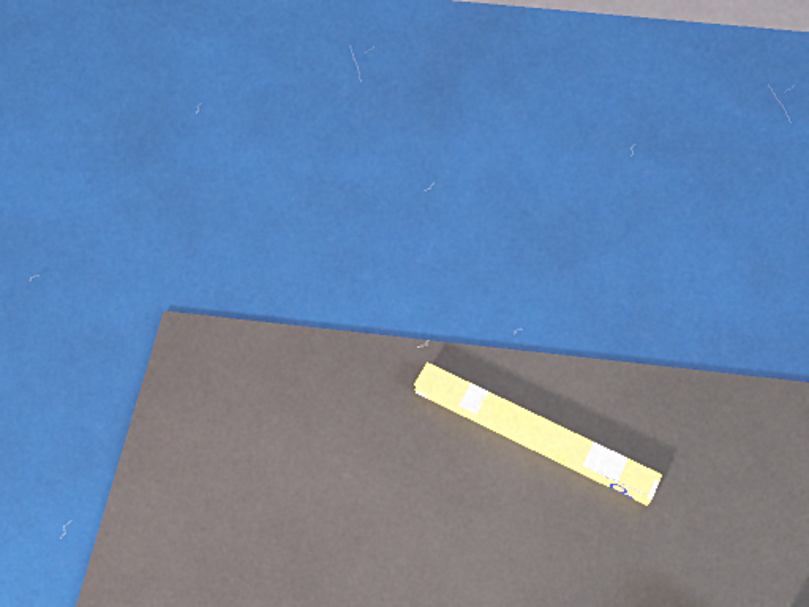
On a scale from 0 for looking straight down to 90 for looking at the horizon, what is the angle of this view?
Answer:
30 deg
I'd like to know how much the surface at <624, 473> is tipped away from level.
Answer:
1 deg
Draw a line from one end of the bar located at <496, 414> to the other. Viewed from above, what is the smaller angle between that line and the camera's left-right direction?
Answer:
28 deg
